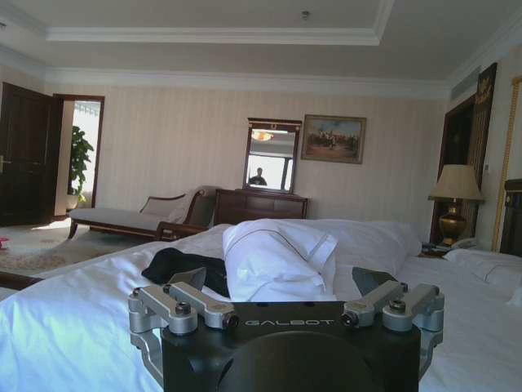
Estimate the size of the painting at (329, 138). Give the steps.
True size ≈ 75.6 cm
Edges: (304, 136), (363, 141)
Size in the image = √((363 − 304)² + (141 − 136)²) = 59 px
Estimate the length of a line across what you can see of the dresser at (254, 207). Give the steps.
True size ≈ 112.5 cm
Edges: (216, 207), (307, 207)
Size in the image = 307 − 216 = 91 px
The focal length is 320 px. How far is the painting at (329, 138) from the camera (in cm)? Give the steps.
Distance from the camera = focal length × true size / size in the image = 320 × 75.6 / 59 = 410.0 cm
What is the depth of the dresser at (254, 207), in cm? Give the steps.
Distance from the camera = focal length × true size / size in the image = 320 × 112.5 / 91 = 395.6 cm
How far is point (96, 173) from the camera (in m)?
4.89
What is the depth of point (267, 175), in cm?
436.1
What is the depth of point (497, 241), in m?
2.44
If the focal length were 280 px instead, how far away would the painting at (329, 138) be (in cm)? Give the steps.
Distance from the camera = focal length × true size / size in the image = 280 × 75.6 / 59 = 358.8 cm
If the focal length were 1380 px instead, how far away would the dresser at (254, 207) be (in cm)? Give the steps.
Distance from the camera = focal length × true size / size in the image = 1380 × 112.5 / 91 = 1706.0 cm
